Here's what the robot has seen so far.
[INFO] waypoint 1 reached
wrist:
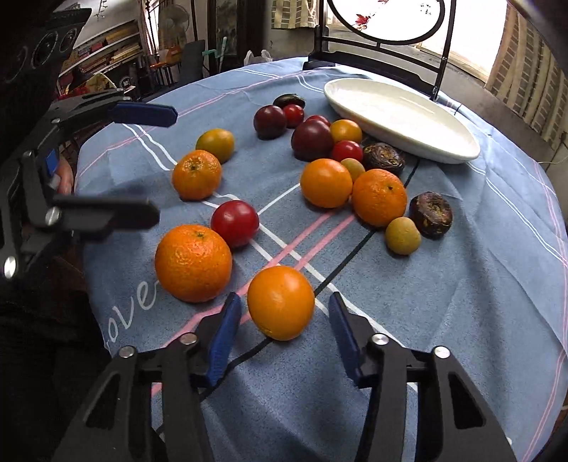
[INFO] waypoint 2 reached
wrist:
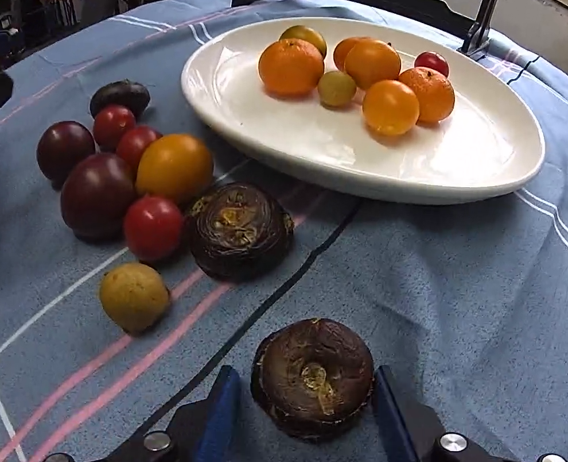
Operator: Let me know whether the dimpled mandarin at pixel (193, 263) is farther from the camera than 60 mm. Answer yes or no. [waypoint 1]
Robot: yes
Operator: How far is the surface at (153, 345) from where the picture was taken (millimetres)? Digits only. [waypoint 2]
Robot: 127
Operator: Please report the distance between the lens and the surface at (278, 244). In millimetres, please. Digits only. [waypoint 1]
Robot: 146
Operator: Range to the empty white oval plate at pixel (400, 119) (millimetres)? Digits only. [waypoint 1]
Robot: 270
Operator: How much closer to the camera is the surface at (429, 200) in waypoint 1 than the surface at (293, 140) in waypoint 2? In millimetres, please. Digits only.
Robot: 52
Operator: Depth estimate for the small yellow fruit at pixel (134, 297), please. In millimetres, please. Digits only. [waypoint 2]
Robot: 119
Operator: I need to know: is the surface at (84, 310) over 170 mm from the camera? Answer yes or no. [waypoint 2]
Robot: no
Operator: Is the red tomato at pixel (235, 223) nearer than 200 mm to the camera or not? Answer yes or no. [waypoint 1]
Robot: yes
